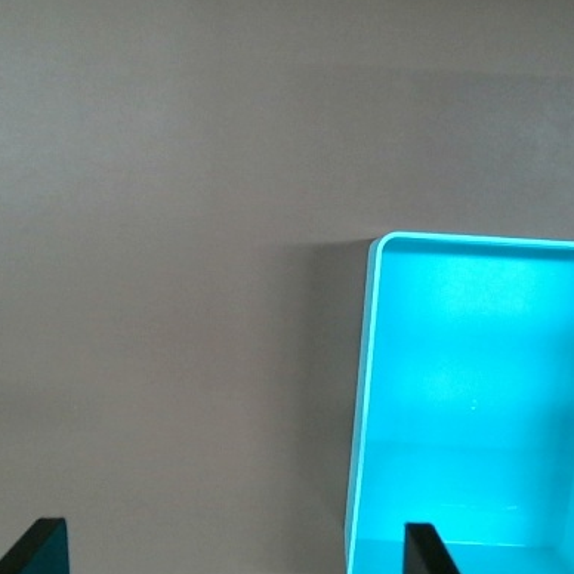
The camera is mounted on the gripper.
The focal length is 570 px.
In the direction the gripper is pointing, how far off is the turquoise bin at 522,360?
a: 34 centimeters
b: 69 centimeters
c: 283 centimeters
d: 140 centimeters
a
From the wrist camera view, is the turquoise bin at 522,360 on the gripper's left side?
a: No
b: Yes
a
